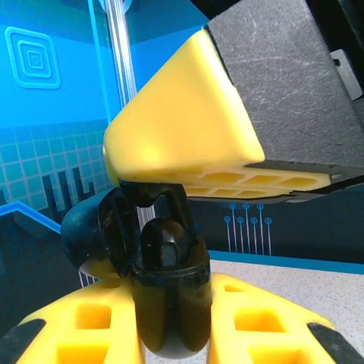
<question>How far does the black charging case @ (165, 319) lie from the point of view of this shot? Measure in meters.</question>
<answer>0.078 meters.</answer>
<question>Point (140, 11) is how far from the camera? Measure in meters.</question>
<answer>0.779 meters.</answer>
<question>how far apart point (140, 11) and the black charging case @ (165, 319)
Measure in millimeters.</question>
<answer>864 millimeters.</answer>
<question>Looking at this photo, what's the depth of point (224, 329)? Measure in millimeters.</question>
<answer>69 millimeters.</answer>
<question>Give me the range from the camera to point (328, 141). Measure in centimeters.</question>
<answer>6.8 centimeters.</answer>
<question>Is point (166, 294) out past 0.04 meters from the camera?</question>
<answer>Yep.</answer>
